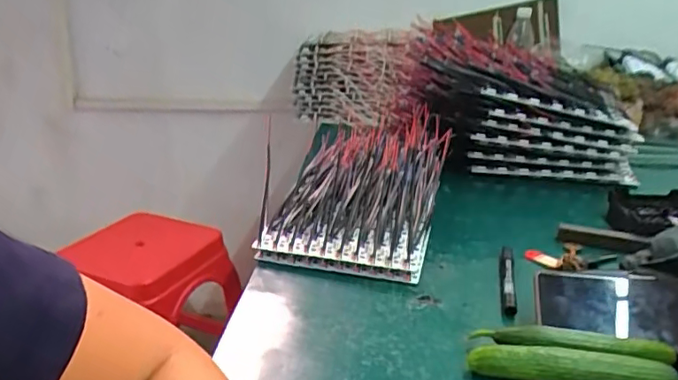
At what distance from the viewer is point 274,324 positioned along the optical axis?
0.565m

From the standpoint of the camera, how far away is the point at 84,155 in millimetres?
1627

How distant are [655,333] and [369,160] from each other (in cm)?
42.4

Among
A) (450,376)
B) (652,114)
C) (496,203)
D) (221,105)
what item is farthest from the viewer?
(221,105)

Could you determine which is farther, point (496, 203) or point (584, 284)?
point (496, 203)

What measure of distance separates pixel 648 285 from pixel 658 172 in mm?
553

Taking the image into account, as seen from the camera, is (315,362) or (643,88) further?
(643,88)

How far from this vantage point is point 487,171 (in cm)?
96.5

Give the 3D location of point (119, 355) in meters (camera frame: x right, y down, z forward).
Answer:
(-0.110, 0.083, 0.284)

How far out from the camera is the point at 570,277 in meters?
0.581

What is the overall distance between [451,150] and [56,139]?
1.130 m

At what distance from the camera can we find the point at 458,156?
0.948m

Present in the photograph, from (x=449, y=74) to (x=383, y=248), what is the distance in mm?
382

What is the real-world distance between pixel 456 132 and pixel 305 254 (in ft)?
1.262

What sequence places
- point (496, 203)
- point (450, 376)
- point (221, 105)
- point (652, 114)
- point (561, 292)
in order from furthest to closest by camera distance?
point (221, 105), point (652, 114), point (496, 203), point (561, 292), point (450, 376)

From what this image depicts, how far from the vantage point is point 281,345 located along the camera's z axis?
535 millimetres

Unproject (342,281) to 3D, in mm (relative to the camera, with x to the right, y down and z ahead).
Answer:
(5, 104, 644)

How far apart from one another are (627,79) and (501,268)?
32.01 inches

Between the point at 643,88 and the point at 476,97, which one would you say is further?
the point at 643,88

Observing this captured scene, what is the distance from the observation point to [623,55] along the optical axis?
1.362 m

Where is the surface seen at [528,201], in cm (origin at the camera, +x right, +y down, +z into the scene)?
(31.3, 1.8, 93.2)

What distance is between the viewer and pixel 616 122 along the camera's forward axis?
0.892 meters

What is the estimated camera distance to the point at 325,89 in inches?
47.65
